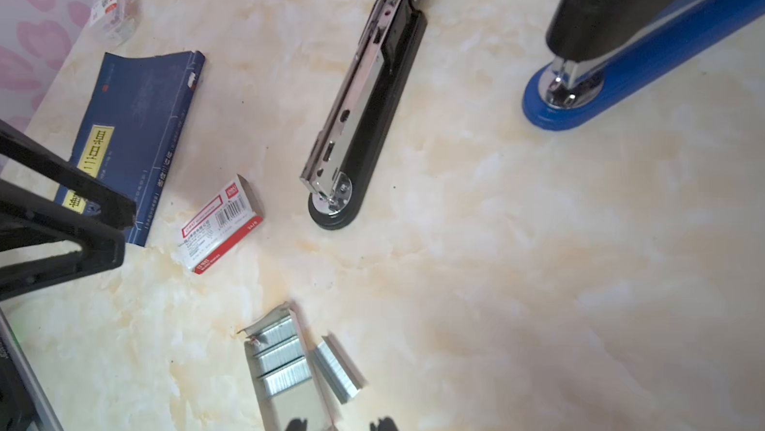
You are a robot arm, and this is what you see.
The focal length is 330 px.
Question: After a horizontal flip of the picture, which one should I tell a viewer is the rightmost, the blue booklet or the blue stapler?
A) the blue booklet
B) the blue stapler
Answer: A

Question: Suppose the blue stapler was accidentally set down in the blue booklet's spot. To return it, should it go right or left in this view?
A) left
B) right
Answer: B

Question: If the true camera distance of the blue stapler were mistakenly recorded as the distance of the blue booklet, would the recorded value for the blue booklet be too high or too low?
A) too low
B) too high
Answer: A

